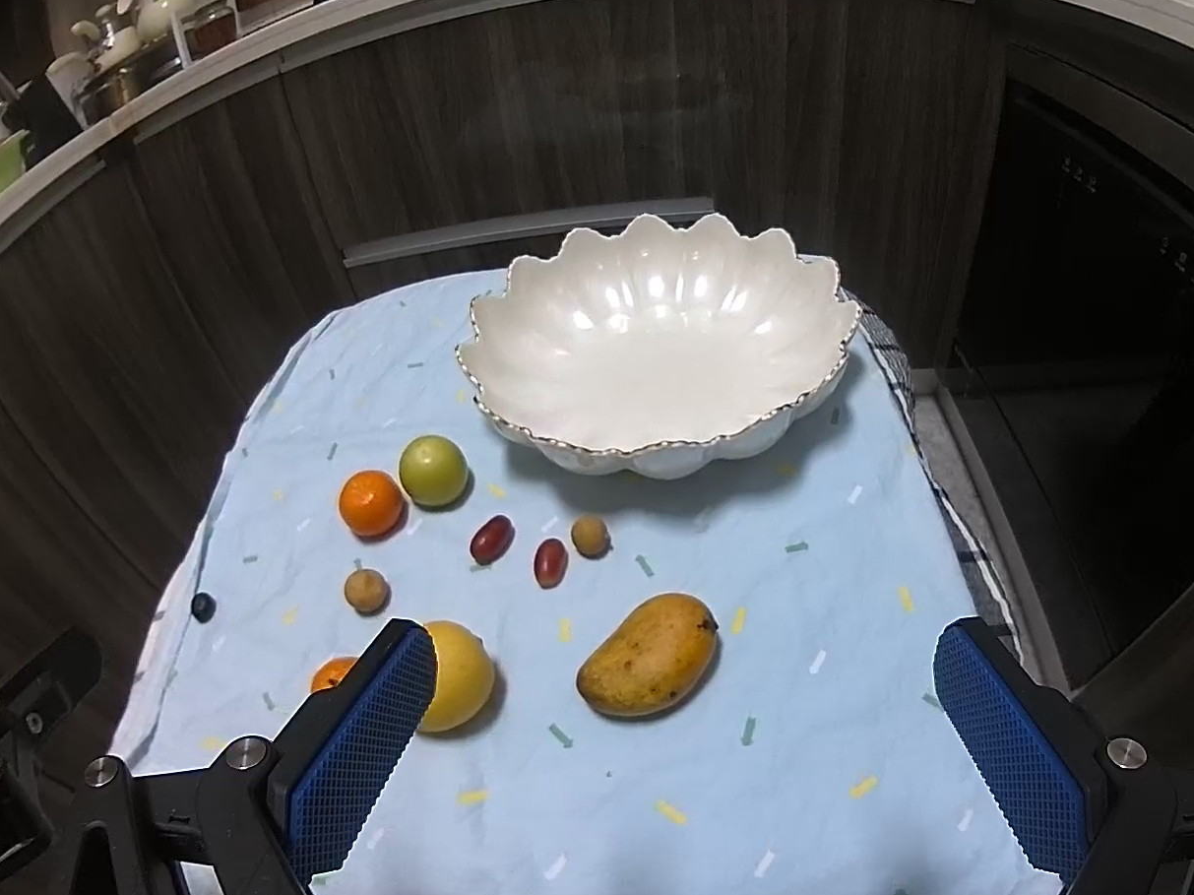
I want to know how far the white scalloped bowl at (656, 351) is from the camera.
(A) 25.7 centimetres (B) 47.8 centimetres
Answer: (B)
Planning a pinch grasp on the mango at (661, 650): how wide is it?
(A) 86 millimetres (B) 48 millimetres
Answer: (B)
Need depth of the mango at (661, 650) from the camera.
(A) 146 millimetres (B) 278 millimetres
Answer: (B)
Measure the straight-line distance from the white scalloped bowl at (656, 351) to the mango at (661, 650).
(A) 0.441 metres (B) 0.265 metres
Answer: (B)
